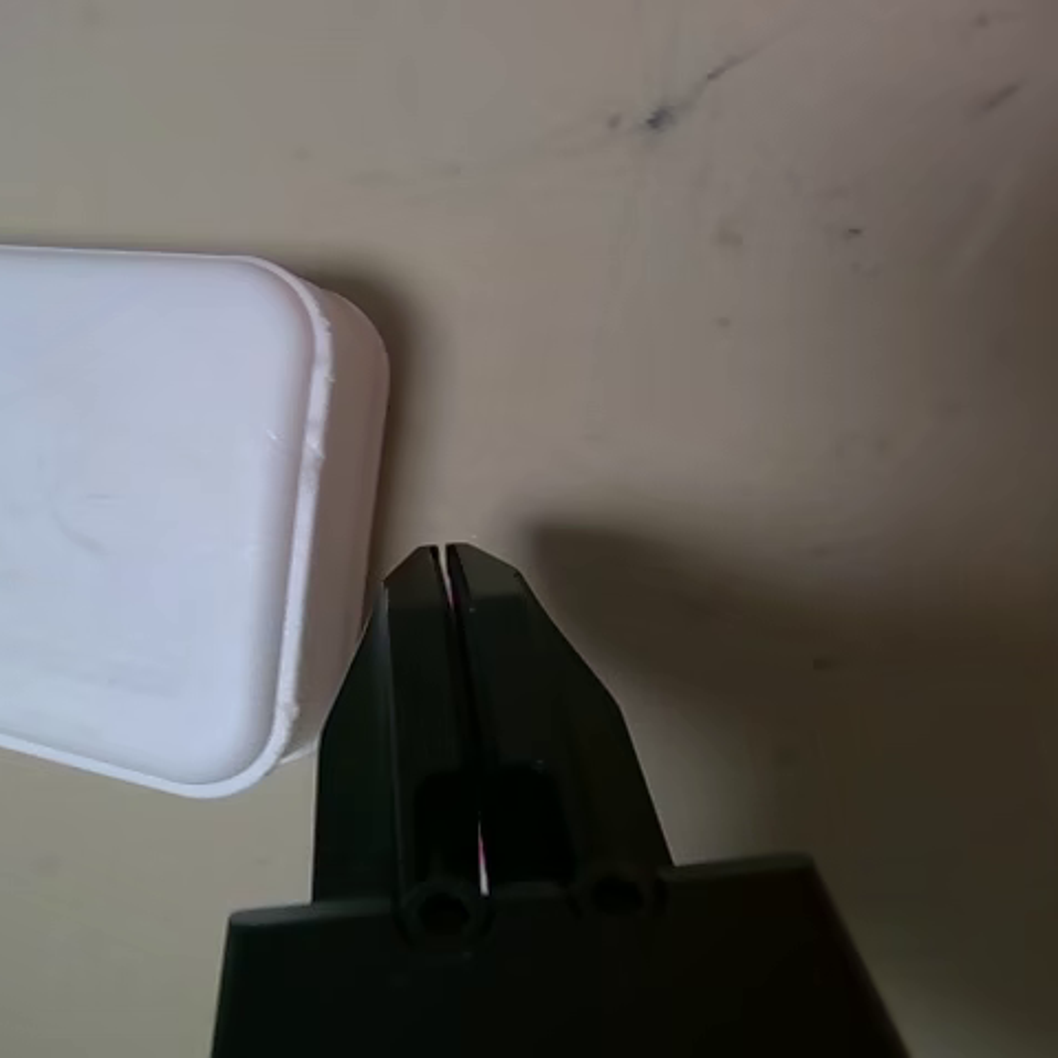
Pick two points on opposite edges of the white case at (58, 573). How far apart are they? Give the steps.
Actual size ≈ 9.0 cm
Edge pixels: (50, 759), (73, 252)
Size in the image = √((73 − 50)² + (759 − 252)²) = 508 px
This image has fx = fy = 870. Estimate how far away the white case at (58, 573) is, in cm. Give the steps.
Depth = focal length × actual size / size in the image = 870 × 9.0 / 508 = 15.4 cm
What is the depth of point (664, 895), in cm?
6.8
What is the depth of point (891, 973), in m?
0.14
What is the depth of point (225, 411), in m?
0.14
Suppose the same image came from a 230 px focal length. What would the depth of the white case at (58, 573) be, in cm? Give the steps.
Depth = focal length × actual size / size in the image = 230 × 9.0 / 508 = 4.1 cm
